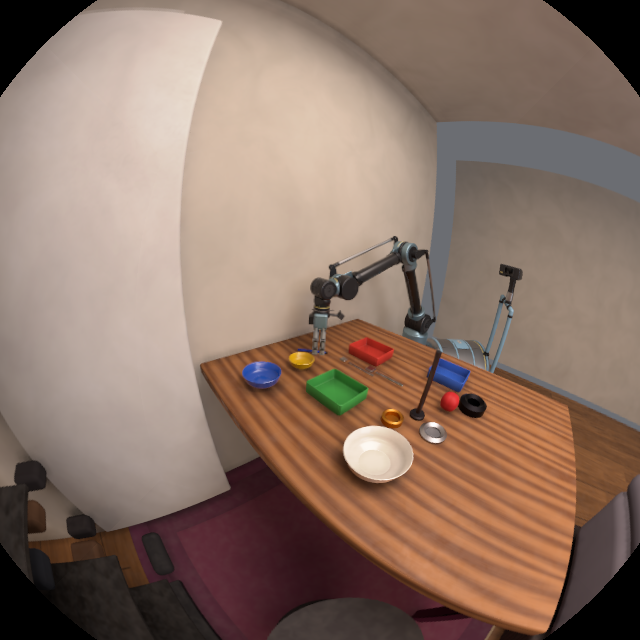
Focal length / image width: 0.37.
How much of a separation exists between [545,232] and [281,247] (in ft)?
10.365

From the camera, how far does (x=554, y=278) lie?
6.016ft

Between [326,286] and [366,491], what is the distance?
67.0 centimetres

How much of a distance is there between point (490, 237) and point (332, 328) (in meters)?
2.683

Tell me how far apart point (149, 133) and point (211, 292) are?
1.949 ft

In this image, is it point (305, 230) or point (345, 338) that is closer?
point (305, 230)

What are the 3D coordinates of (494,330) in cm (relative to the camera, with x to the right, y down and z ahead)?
(117.1, 7.0, 127.5)

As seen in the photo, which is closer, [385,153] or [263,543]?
[263,543]

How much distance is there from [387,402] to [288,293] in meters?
0.634

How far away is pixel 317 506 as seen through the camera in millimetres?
384

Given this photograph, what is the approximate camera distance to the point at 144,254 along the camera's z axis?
1.587 ft

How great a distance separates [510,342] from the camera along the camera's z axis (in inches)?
95.80

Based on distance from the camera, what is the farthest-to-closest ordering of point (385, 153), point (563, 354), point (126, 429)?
point (563, 354)
point (385, 153)
point (126, 429)

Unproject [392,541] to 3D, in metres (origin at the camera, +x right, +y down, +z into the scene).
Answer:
(0.142, 0.432, 0.298)

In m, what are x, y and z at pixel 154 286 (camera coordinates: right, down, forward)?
(-0.454, -0.092, 0.530)

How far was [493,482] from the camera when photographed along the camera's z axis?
0.388 metres

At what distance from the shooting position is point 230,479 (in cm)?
106.6

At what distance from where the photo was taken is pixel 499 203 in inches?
85.33

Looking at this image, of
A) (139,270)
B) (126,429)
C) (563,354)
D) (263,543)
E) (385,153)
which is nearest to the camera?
(139,270)

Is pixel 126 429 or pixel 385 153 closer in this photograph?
pixel 126 429

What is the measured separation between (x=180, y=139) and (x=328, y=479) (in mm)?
945

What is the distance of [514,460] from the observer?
0.435 metres

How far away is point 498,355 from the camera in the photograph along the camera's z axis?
120.7 cm
